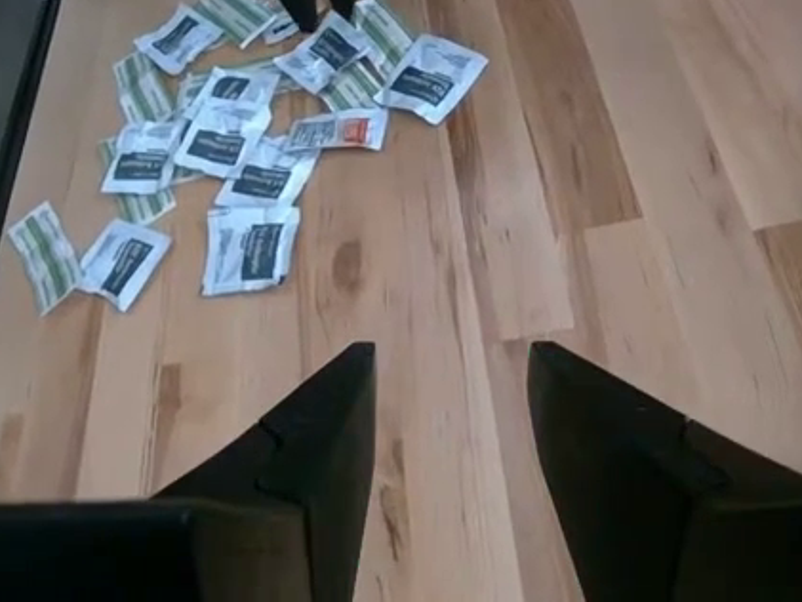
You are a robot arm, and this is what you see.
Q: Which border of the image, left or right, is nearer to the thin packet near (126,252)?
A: left
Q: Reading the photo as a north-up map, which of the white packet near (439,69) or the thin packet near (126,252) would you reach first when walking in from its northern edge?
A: the white packet
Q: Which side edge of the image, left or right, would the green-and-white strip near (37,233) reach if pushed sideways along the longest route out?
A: right
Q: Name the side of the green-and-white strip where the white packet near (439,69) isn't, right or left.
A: left
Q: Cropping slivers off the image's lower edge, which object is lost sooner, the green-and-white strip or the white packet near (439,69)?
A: the green-and-white strip
